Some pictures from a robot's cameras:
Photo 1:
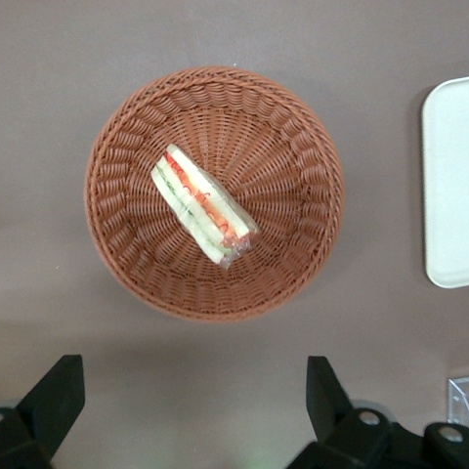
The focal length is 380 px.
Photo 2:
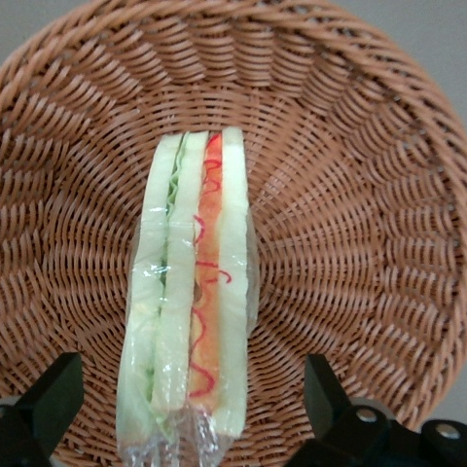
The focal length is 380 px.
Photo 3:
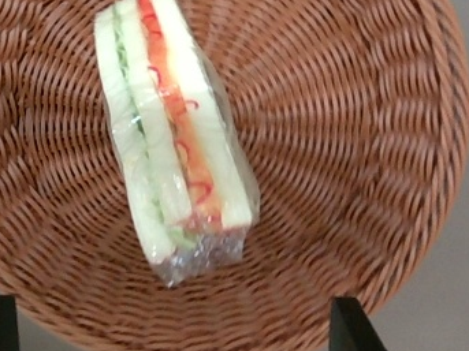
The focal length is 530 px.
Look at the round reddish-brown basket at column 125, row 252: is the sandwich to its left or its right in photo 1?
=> right
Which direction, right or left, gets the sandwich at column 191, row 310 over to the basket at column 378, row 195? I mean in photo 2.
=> right
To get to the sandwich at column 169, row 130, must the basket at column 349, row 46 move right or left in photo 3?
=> left
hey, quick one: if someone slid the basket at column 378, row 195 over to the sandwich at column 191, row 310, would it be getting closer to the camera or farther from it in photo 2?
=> closer
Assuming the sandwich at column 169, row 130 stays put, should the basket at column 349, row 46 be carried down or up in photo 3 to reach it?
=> down
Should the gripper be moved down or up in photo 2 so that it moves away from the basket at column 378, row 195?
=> down
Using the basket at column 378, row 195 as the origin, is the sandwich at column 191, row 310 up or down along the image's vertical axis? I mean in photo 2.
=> down
